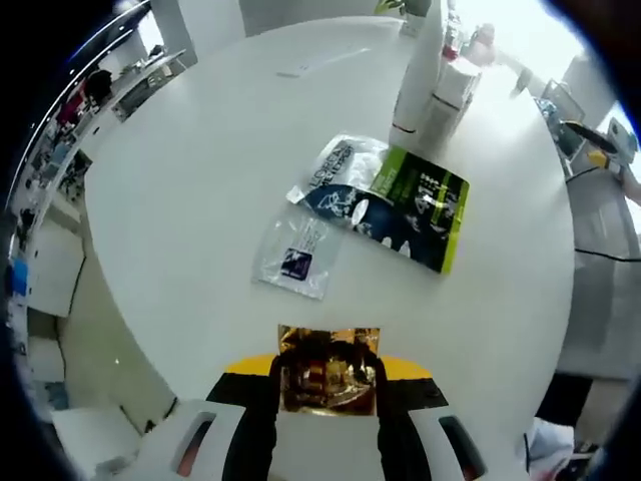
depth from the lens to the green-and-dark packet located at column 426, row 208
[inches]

approximately 7.1 in

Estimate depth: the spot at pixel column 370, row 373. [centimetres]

approximately 9.8 cm

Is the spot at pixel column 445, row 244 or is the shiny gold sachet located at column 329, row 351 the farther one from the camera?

the spot at pixel column 445, row 244

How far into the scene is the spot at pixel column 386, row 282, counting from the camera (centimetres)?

approximately 16.9 cm

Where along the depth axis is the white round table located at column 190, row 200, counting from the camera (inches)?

approximately 7.8 in

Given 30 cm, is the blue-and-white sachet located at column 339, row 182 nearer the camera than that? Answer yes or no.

yes

